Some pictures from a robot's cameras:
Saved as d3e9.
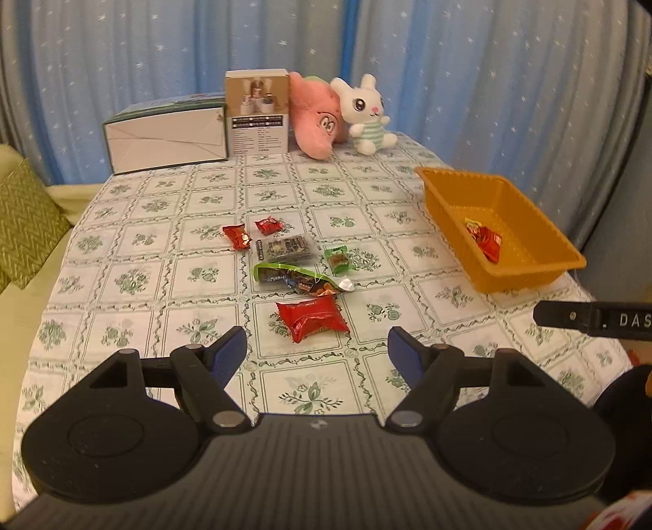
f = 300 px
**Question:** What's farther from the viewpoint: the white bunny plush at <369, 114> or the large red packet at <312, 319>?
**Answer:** white bunny plush

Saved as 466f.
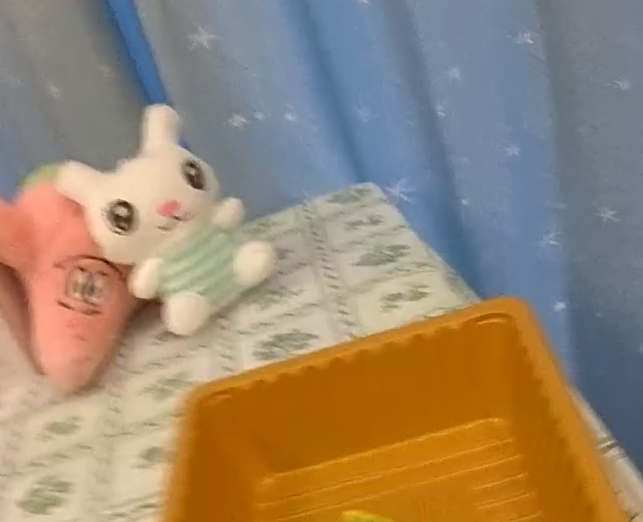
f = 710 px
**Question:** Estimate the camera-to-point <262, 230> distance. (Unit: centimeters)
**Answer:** 79.1

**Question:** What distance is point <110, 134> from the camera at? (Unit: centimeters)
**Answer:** 78.2

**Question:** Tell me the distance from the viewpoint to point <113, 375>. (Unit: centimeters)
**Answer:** 61.1

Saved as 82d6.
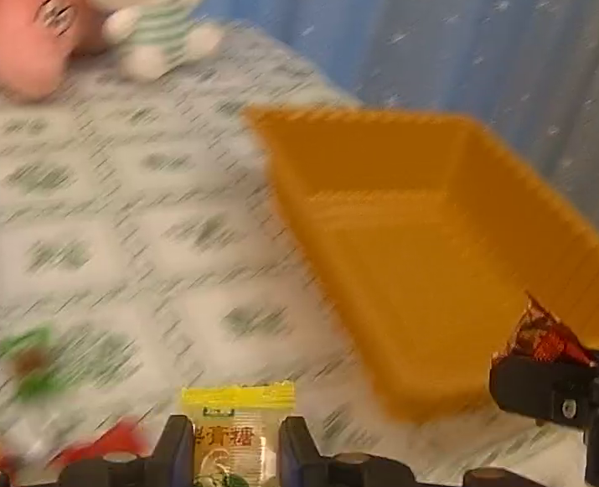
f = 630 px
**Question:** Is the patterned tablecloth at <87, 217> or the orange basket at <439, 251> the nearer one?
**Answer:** patterned tablecloth

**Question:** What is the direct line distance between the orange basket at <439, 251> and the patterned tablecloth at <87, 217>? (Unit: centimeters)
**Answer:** 25.6

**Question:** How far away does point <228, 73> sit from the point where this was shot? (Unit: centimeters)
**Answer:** 65.0

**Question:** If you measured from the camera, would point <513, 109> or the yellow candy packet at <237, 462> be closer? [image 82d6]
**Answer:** yellow candy packet at <237, 462>

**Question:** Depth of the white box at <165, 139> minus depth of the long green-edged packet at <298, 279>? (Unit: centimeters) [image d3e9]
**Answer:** 20.8

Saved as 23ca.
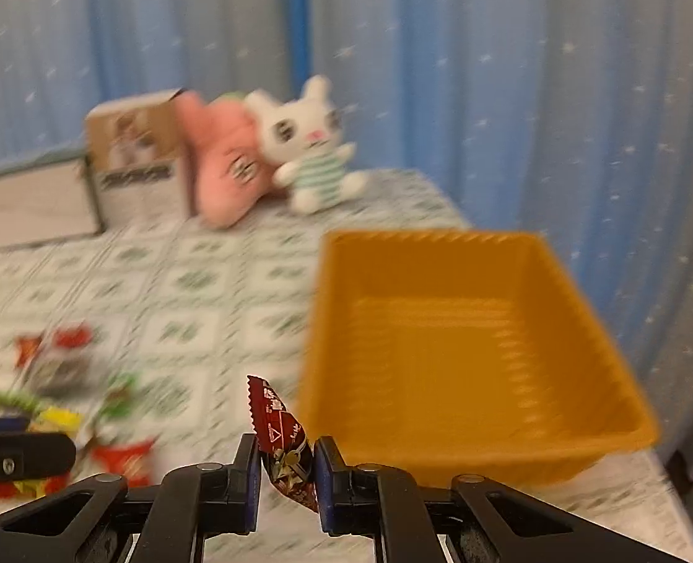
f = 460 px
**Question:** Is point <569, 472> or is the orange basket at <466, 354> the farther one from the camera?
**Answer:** orange basket at <466, 354>

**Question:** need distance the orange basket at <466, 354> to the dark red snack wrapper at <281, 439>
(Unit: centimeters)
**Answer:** 28.4

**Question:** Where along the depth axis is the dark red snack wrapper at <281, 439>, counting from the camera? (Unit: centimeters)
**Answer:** 12.5

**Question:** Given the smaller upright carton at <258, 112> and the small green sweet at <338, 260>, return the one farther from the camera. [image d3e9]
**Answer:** smaller upright carton

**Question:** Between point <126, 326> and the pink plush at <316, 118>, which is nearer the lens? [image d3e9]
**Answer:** point <126, 326>

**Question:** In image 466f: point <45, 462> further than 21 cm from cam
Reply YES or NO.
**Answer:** YES.

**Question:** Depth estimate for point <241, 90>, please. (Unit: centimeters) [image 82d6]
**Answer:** 61.9

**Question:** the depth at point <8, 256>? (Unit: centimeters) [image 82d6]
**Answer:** 36.0

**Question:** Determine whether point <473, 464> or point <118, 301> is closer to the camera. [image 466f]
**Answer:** point <473, 464>

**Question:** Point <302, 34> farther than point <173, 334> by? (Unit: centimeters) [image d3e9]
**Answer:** 37.6

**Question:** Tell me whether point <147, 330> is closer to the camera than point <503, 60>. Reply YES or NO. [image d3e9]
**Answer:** YES.

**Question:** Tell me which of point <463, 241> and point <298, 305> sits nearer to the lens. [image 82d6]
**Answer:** point <298, 305>

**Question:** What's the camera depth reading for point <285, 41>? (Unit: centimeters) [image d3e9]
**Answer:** 70.6

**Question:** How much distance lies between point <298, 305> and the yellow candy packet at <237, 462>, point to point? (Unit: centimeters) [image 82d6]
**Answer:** 25.3

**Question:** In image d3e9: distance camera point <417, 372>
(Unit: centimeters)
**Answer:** 9.8

